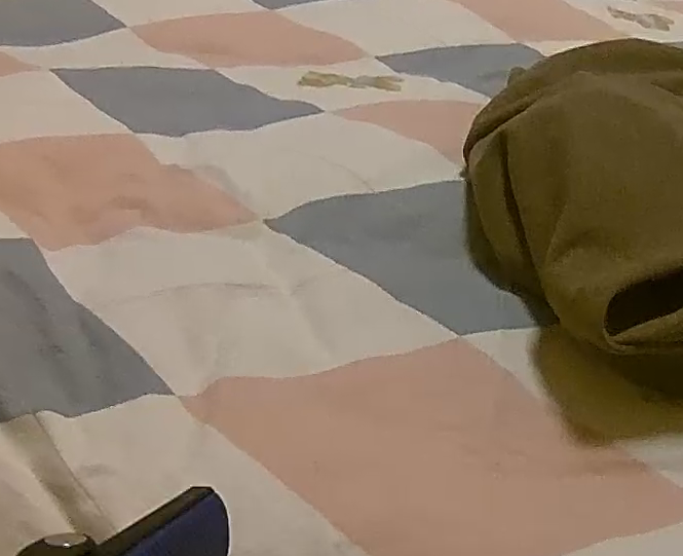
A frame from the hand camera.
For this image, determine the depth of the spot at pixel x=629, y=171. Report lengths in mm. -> 358
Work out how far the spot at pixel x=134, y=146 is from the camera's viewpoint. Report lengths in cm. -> 50.0
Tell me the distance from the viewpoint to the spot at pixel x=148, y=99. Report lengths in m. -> 0.561
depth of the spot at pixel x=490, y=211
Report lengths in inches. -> 15.5
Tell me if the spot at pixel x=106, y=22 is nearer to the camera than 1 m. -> yes
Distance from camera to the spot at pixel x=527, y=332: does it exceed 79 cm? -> no
